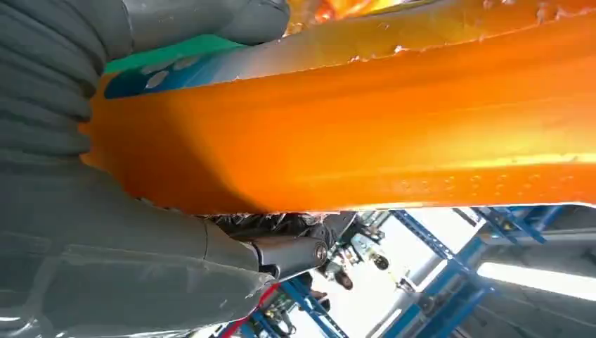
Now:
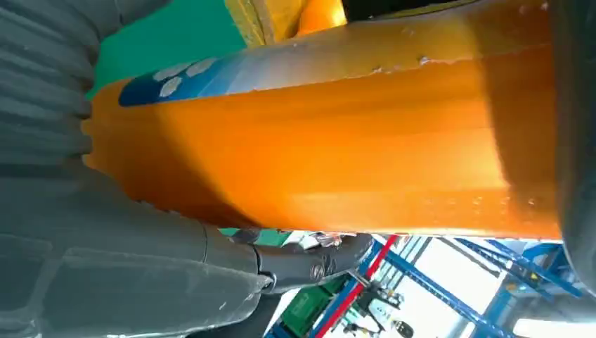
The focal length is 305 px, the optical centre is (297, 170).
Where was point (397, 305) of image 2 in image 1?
[378, 240]
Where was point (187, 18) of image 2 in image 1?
out of view
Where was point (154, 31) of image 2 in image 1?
out of view
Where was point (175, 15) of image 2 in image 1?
out of view
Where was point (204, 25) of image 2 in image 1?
out of view
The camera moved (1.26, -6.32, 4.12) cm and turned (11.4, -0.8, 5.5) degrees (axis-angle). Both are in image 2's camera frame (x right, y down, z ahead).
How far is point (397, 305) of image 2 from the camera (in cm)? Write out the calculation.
Match in image 1: (378, 240)
Lens distortion: small
Without the rotation = (378, 240) rotated by (-11.4, 0.8, -5.5) degrees = (398, 299)
Parallax in y = 299 - 305 = -6 px, too small to triangulate
Depth ≈ 383.3 cm
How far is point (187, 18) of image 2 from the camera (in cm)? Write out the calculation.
Match in image 1: out of view, so can't triangulate
Depth ≈ 28.5 cm
